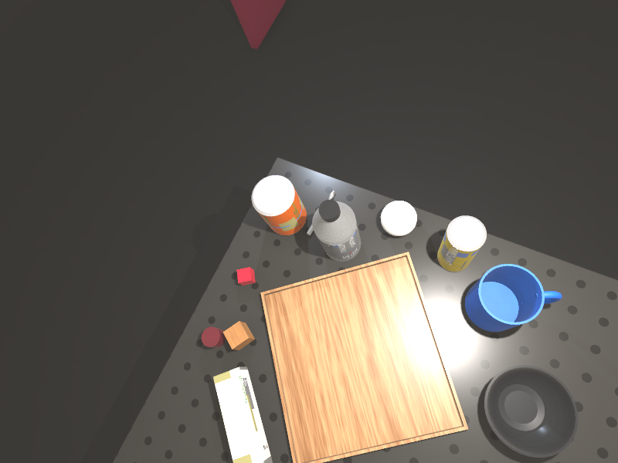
Operator: Depth-wise, which is further back, the can at <461, 243> or the cube at <239, 336>?
Robot: the cube
Operator: closer to camera: the mug at <507, 298> or the spot at pixel <408, 156>?
Robot: the mug at <507, 298>
Operator: What distance separates the spot at pixel <391, 383> from the camera?
Robot: 0.645 m
Operator: Which is the more distant of the spot at pixel <290, 336> and the spot at pixel <537, 245>?
Robot: the spot at pixel <537, 245>
